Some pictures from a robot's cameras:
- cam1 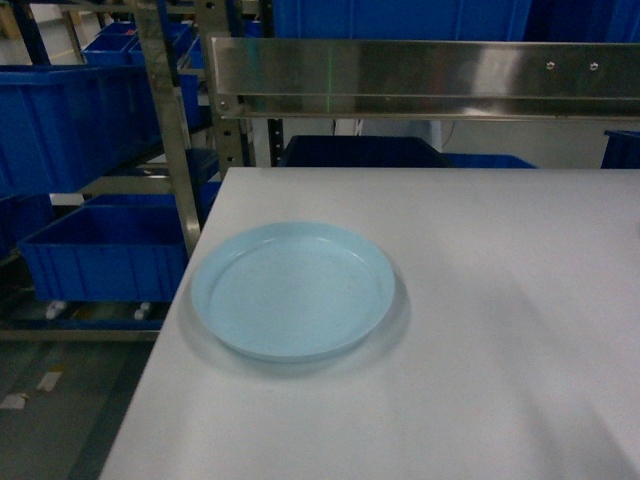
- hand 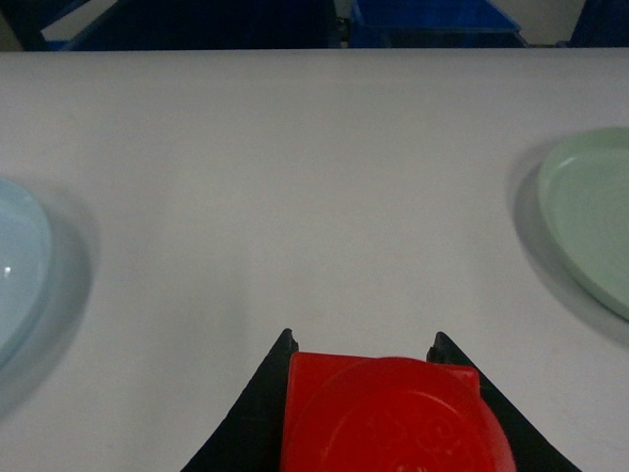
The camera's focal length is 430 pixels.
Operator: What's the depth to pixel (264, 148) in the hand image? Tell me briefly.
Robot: 34 cm from the camera.
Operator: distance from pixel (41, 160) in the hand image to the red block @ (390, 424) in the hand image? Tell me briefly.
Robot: 36 cm or so.
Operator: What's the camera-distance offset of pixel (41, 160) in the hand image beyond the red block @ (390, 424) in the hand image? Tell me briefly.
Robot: About 27 cm.
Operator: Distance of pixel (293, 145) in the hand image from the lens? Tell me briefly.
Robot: About 34 cm.
